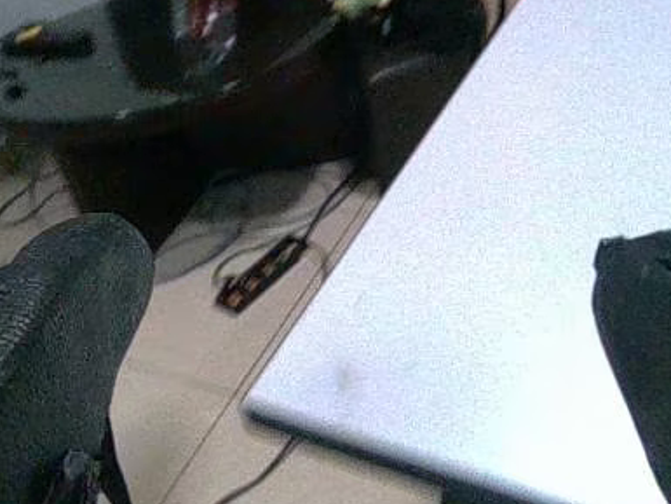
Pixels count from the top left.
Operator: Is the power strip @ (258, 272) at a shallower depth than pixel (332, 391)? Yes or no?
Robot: no
